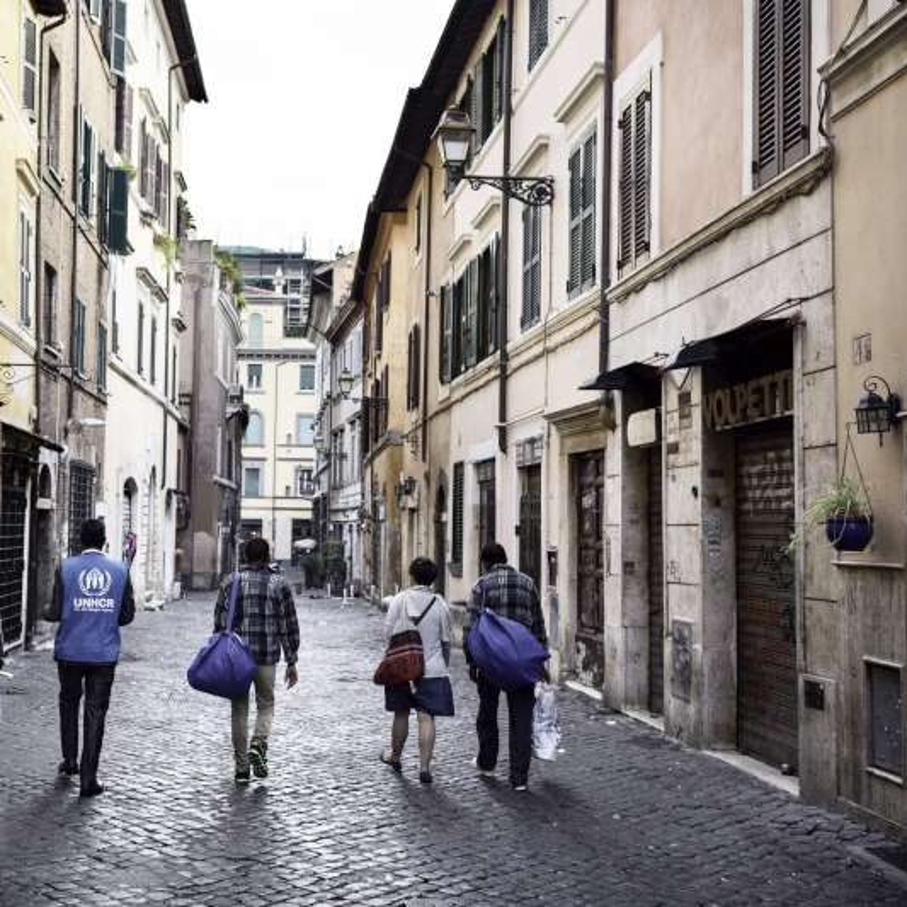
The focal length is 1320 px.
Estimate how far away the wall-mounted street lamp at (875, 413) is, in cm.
730.5
